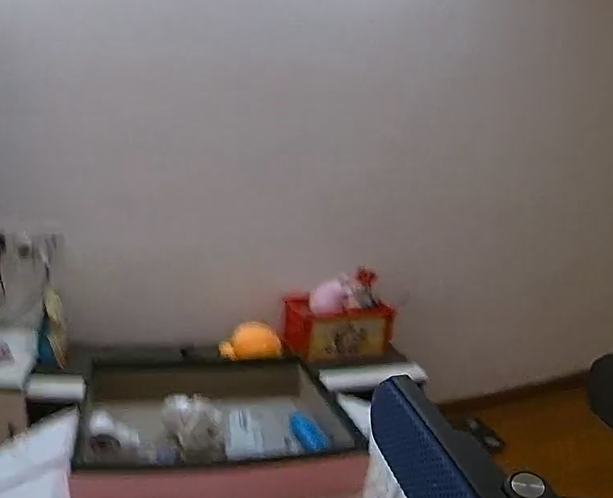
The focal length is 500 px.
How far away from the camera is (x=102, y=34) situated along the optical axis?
135.3 centimetres

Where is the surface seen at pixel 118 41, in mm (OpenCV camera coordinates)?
(-556, -652, 1373)

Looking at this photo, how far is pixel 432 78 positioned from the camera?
5.745 ft

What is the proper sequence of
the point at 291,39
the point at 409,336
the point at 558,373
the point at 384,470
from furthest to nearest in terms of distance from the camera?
the point at 558,373 → the point at 409,336 → the point at 291,39 → the point at 384,470

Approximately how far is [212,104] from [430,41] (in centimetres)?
87.4

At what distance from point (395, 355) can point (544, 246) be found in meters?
0.977

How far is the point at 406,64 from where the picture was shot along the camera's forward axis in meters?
1.707

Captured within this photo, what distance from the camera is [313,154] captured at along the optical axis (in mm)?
1640

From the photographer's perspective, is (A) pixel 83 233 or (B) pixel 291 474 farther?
(A) pixel 83 233

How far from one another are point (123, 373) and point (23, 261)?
102.0 cm

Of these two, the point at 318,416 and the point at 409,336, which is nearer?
the point at 318,416

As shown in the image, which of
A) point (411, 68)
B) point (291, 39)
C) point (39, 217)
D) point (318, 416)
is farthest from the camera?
point (411, 68)

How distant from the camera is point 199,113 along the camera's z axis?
149.5cm

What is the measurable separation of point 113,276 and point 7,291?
1.154 ft

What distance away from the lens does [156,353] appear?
1.455 metres

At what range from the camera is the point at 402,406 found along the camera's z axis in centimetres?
10.3

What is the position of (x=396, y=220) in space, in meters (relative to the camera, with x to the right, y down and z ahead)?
(0.327, -0.100, 1.782)

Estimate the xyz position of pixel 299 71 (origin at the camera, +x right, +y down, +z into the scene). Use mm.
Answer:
(-4, -579, 1580)

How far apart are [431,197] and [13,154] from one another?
145.7 centimetres

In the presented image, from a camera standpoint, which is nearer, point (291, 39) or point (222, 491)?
point (222, 491)

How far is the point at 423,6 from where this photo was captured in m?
1.700

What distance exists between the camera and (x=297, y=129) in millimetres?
1608

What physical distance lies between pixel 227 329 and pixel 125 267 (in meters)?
0.398
